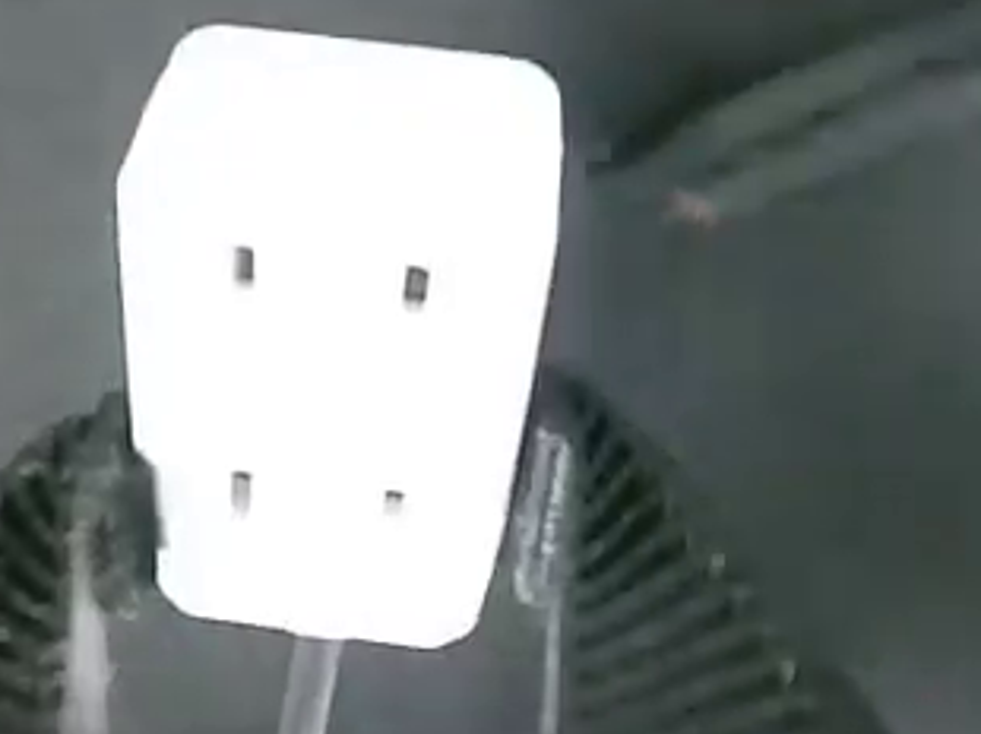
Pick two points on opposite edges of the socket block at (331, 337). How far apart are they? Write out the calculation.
True size ≈ 3.3 cm
Opposite edges: (122, 314), (534, 360)
Size in pixels = √((534 − 122)² + (360 − 314)²) = 415 px
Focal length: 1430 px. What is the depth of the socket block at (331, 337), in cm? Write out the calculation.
Distance from the camera = focal length × true size / size in pixels = 1430 × 3.3 / 415 = 11.4 cm
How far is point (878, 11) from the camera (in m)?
0.16
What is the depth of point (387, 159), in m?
0.11
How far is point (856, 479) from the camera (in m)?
0.19
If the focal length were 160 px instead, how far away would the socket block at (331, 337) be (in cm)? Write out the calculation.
Distance from the camera = focal length × true size / size in pixels = 160 × 3.3 / 415 = 1.3 cm
